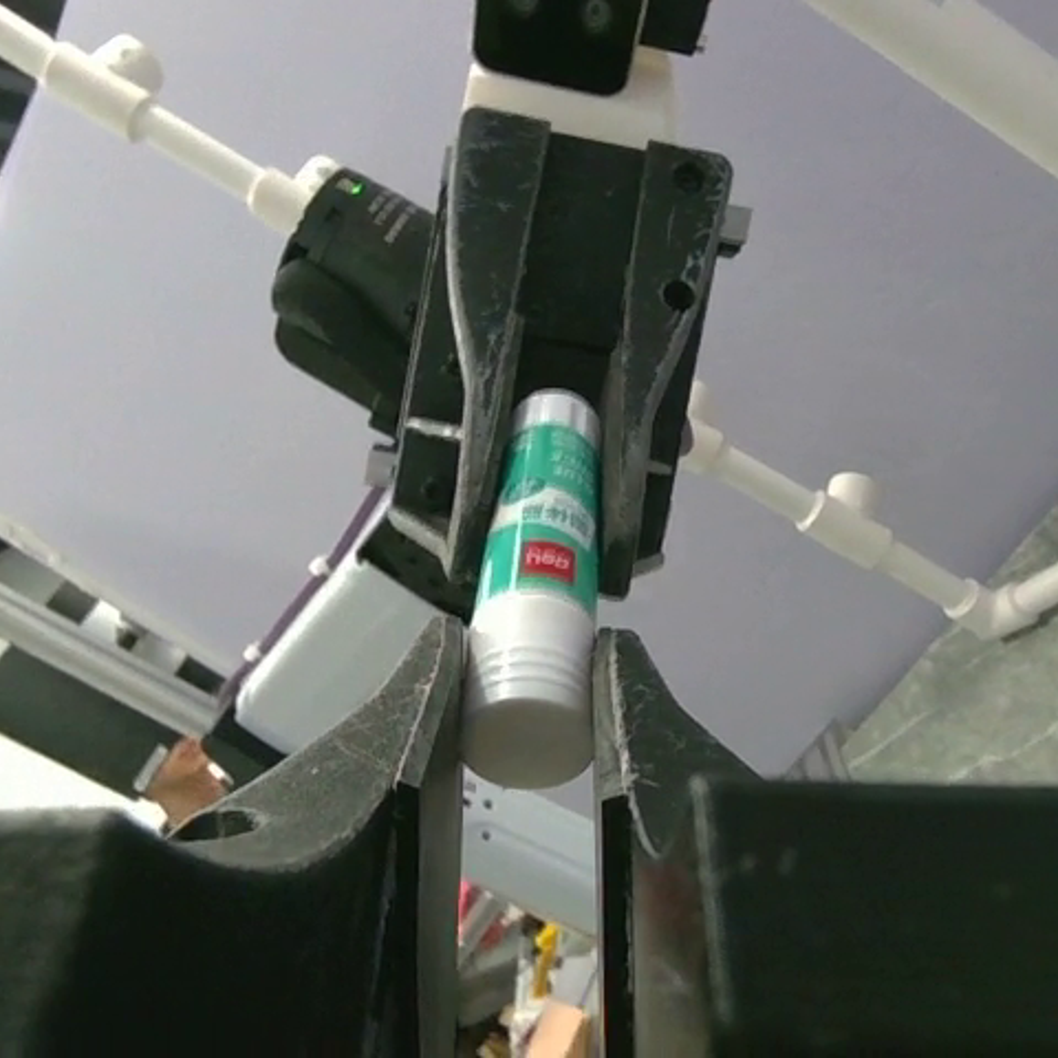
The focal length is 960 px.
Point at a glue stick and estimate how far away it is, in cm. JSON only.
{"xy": [527, 748], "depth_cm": 13.2}
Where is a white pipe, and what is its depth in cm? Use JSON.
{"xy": [964, 54], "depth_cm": 27.4}
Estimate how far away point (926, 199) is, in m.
0.71
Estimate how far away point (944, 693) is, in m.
0.76
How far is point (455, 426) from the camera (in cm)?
22.9
